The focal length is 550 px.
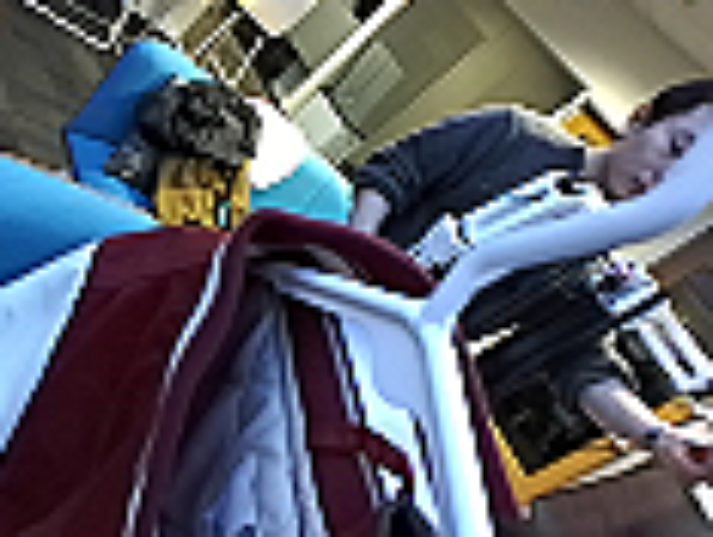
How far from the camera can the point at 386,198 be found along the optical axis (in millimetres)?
1047

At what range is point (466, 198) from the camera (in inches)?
41.59

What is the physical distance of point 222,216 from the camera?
1.652 m

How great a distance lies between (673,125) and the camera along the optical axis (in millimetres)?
1028

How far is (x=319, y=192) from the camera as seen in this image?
212.6 cm

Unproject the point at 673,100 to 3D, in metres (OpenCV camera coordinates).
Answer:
(0.584, -0.309, 1.049)

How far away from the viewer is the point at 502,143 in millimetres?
1052

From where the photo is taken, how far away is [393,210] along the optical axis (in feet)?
3.495

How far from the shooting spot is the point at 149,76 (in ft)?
5.082

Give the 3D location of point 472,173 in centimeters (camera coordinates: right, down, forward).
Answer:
(21.8, -17.8, 105.7)
